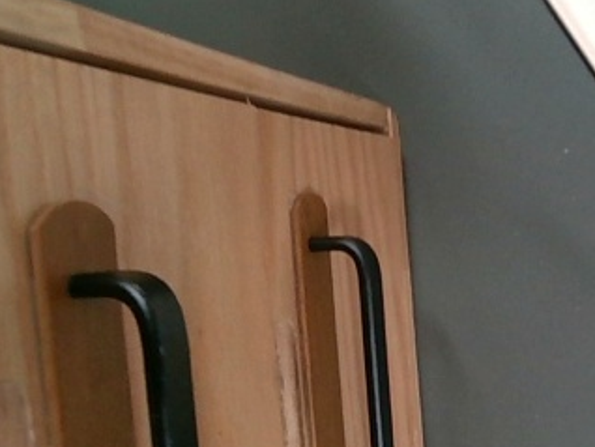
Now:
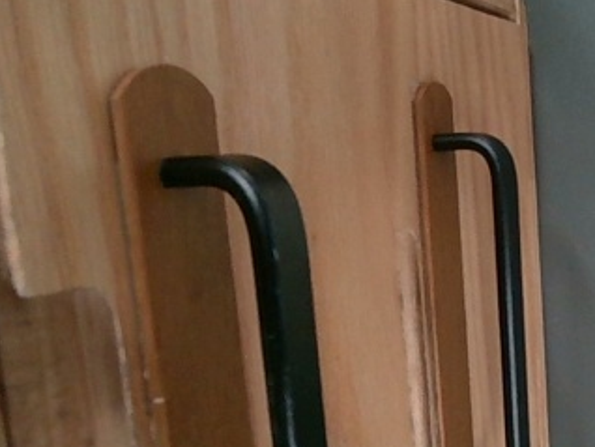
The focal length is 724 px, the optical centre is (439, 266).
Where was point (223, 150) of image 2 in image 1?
[121, 265]
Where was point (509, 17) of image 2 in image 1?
[382, 131]
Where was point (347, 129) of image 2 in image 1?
[229, 239]
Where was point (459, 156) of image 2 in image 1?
[333, 255]
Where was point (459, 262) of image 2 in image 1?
[334, 346]
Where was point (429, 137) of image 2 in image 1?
[305, 240]
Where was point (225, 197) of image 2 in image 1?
[121, 305]
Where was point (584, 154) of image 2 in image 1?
[451, 247]
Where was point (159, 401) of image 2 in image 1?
out of view
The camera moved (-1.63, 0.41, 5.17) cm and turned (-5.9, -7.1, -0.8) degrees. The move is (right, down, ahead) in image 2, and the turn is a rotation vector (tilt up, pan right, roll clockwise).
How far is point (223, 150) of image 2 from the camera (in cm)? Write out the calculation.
Match in image 1: (121, 265)
Lens distortion: small
With the camera's turn undone = (121, 265) rotated by (5.9, 7.1, 0.8) degrees = (222, 188)
Disparity in y = 188 - 150 = 38 px
Pixels from centre = 188 - 266 = -78 px
Depth = (focal length * move down - pixels from centre * move ahead) / disparity = (724 * 0.41 - (-78) * 5.17) / 38 = (296.84 - (-403.26)) / 38 = 700.1 / 38 = 18.4 cm
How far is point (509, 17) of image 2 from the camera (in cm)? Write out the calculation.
Match in image 1: (382, 131)
Lens distortion: small
With the camera's turn undone = (382, 131) rotated by (5.9, 7.1, 0.8) degrees = (474, 52)
Disparity in x = 474 - 509 = -35 px
Pixels from centre = 474 - 439 = 35 px
Depth = (focal length * move right - pixels from centre * move ahead) / disparity = (724 * (-1.63) - 35 * 5.17) / (-35) = (-1180.12 - 180.95) / (-35) = -1361.07 / (-35) = 38.9 cm
